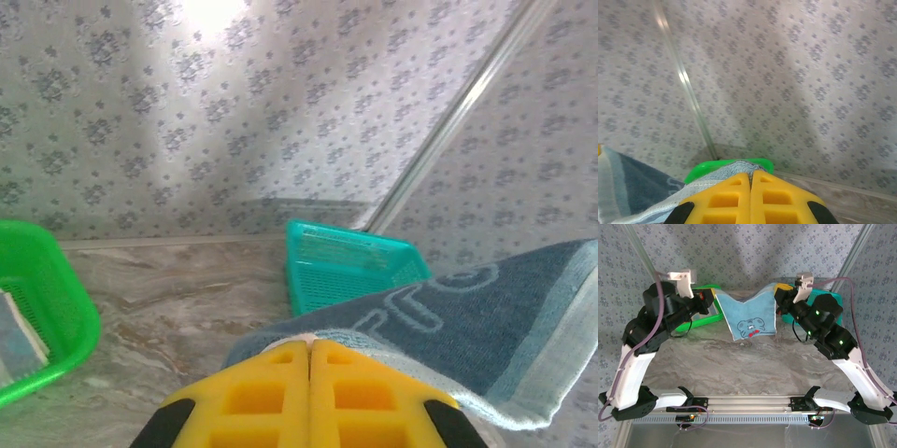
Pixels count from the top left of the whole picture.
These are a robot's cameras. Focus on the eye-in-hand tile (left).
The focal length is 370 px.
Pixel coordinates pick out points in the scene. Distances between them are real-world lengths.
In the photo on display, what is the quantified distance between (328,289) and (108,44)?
60.9 centimetres

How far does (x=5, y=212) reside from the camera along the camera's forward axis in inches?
23.21

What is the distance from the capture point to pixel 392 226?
1041mm

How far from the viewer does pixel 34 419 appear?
0.464 m

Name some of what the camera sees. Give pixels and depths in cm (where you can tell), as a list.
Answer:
- towel (486, 317)
- green basket (56, 308): 52.2 cm

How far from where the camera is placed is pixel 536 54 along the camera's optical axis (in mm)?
716

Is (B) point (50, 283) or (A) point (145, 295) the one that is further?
(A) point (145, 295)

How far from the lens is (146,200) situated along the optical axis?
2.269ft

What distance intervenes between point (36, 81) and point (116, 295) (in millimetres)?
345

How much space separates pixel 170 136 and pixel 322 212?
450 mm

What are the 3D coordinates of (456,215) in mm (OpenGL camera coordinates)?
(365, 20, -873)

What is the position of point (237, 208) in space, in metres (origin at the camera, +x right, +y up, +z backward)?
(-0.147, 0.035, -0.810)

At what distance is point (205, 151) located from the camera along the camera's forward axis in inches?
26.27

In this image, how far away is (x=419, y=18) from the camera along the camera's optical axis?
2.126 feet

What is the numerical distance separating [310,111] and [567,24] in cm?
50.3

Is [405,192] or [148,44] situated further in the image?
[405,192]

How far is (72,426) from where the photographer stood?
18.67 inches
